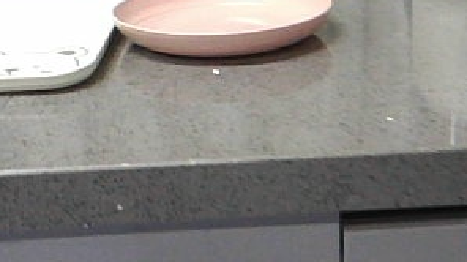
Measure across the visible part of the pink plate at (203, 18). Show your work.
Physical span ≈ 19.1 cm
Edges: (115, 18), (324, 18)
Span in the image = 324 − 115 = 209 px
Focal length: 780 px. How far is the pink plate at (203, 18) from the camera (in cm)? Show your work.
Depth = focal length × physical span ÷ span in the image = 780 × 19.1 ÷ 209 = 71.3 cm
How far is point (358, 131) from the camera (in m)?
0.498
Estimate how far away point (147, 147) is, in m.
0.484
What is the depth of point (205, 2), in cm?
77.3
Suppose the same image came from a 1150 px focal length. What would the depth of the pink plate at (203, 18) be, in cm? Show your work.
Depth = focal length × physical span ÷ span in the image = 1150 × 19.1 ÷ 209 = 105.1 cm
